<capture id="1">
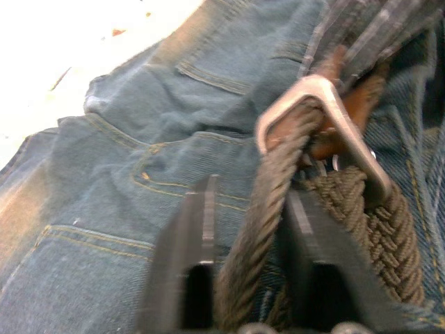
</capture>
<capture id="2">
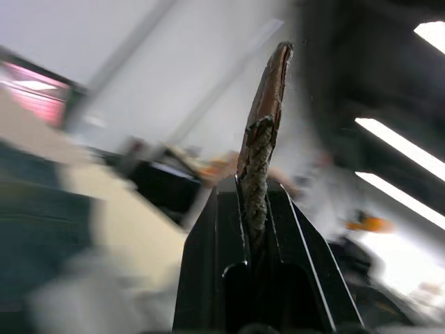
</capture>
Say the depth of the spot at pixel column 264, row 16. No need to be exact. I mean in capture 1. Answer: approximately 259 mm
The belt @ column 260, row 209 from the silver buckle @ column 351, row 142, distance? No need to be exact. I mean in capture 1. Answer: approximately 36 mm
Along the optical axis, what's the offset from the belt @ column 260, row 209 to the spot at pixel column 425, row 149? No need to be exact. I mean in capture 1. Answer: approximately 29 mm
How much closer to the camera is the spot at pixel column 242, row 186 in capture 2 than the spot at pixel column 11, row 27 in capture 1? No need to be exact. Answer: 573 mm
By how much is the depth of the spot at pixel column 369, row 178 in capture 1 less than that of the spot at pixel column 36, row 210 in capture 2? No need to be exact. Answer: 236 mm
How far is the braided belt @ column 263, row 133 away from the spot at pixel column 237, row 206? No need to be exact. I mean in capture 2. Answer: approximately 19 mm
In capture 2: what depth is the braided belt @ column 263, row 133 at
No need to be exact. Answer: approximately 66 mm
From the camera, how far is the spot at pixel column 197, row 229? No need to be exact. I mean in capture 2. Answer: approximately 65 mm
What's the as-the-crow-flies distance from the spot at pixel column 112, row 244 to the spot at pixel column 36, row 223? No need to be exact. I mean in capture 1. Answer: approximately 99 mm
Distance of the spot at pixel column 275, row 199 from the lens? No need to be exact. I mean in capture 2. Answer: approximately 70 mm
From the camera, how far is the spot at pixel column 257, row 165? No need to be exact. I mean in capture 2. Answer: approximately 68 mm
